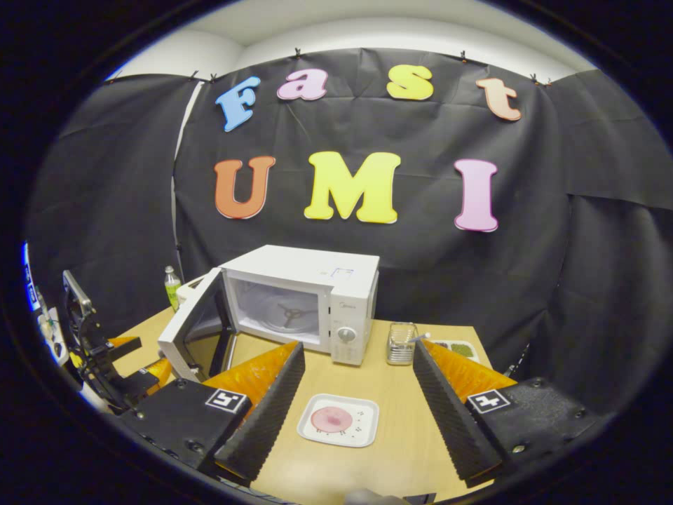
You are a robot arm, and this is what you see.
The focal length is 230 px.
Q1. I'd like the distance from the camera to the food @ (331, 419). Roughly is fine. Tell me briefly.
A1. Around 35 cm.

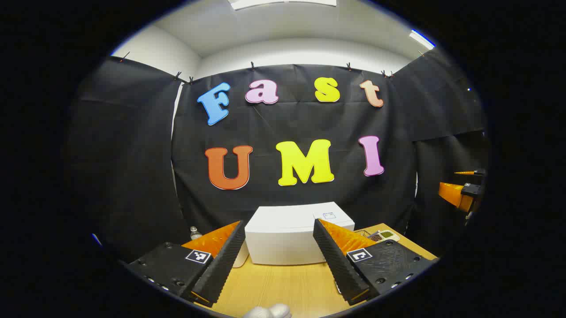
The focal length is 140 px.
Q2. I'd like the distance from the camera to the white microwave oven @ (285, 236). Roughly is fine. Tell me briefly.
A2. Around 41 cm.

